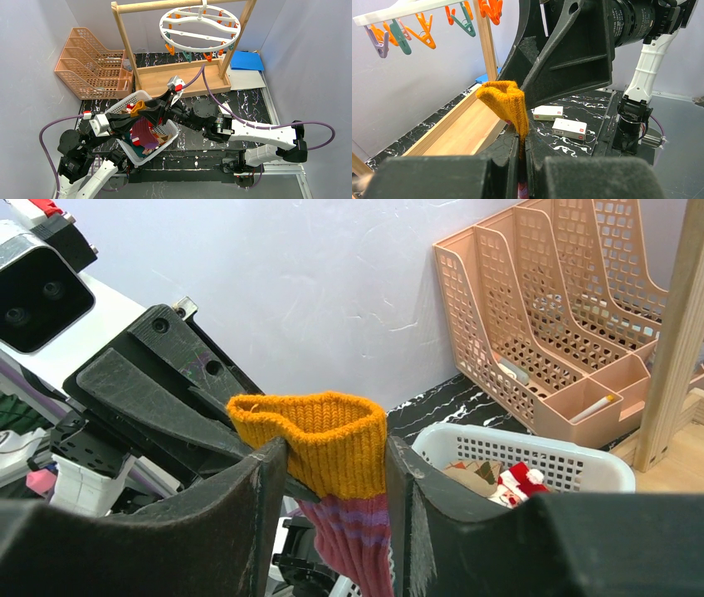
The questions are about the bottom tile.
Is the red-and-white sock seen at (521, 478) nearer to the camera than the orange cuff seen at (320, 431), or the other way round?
orange cuff
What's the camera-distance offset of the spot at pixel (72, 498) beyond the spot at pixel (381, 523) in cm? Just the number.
22.3
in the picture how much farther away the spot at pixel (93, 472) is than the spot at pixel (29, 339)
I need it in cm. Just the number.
15.6
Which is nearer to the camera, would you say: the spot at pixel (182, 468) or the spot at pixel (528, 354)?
spot at pixel (182, 468)
